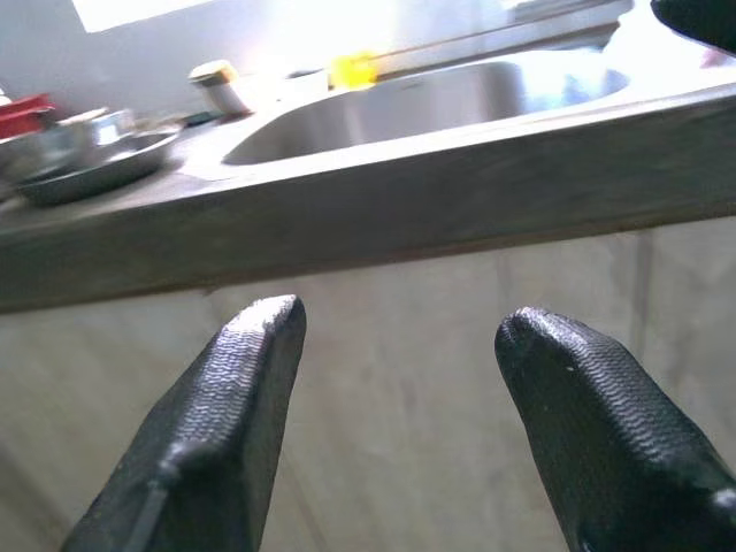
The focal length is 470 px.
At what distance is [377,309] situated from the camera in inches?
16.68

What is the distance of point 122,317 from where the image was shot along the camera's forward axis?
47.2 centimetres

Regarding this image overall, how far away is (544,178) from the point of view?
0.325 meters

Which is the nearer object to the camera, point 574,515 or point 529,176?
point 574,515

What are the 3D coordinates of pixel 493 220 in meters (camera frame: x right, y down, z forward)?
(0.090, -0.041, 0.346)

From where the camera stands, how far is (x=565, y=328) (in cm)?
8.3

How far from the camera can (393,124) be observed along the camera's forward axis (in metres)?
0.790

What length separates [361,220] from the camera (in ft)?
1.183

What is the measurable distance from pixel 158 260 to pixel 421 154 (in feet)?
0.806

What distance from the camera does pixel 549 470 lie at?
3.29 inches

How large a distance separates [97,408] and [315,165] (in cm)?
42.3

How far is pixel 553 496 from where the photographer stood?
82mm

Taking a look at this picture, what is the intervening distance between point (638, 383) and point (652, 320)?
38.4cm

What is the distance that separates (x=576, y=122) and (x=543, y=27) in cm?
52.8

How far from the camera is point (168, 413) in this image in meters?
0.062

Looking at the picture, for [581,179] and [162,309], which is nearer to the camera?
[581,179]

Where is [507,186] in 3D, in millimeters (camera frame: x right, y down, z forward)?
(96, -62, 331)

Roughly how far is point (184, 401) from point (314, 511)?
0.620 metres

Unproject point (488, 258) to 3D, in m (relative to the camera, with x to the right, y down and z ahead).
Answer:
(0.095, -0.014, 0.381)

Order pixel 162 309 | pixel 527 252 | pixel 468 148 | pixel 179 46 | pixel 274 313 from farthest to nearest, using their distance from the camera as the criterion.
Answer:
pixel 179 46 → pixel 162 309 → pixel 527 252 → pixel 468 148 → pixel 274 313

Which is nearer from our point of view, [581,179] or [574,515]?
[574,515]

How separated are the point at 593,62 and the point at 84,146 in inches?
22.04

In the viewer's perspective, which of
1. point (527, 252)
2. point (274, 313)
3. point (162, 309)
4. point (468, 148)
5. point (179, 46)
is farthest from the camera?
point (179, 46)
